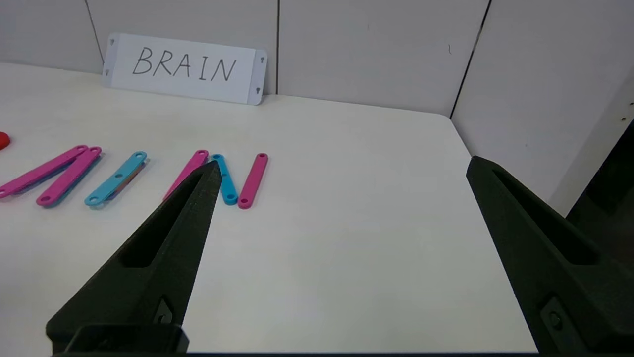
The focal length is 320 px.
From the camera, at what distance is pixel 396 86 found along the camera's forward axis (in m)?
0.70

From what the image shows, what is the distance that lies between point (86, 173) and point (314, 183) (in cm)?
31.5

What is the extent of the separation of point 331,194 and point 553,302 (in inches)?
14.62

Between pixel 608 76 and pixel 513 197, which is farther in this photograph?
pixel 608 76

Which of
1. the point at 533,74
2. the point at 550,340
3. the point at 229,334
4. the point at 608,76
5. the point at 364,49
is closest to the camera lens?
the point at 550,340

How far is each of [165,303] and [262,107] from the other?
62.0 centimetres

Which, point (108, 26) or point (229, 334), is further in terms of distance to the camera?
point (108, 26)

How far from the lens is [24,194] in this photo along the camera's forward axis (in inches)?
15.73

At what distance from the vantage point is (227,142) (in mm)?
542

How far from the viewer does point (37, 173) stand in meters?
0.42

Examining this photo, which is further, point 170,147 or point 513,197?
point 170,147

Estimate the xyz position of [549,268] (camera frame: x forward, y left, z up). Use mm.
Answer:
(79, -57, -21)

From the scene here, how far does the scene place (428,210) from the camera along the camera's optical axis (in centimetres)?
43.6

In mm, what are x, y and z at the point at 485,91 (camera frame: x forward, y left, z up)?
(570, -295, 161)

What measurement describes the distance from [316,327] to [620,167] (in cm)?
88.1

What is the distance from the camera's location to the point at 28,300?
0.937 feet

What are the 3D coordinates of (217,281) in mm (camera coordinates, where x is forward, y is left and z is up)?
(316, 101, -97)

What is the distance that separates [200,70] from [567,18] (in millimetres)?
619

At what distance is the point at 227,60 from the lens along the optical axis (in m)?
0.68

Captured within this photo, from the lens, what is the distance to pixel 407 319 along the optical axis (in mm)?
299

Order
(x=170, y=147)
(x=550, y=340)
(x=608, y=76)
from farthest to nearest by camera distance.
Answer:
(x=170, y=147)
(x=608, y=76)
(x=550, y=340)

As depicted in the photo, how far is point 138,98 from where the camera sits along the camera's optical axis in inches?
25.58

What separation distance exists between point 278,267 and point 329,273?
5.4 centimetres
